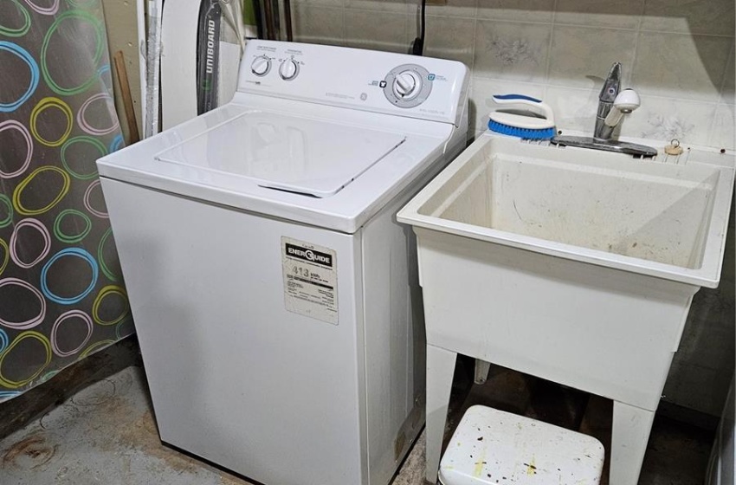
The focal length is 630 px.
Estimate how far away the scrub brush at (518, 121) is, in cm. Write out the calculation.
Edge pixels: (488, 118), (557, 129)
Physical size across the line of sight ~ 16.6 cm
Apparent size = sqrt((557 - 488)**2 + (129 - 118)**2) = 70 px
Depth = focal length * physical size / apparent size = 630 * 16.6 / 70 = 149.4 cm
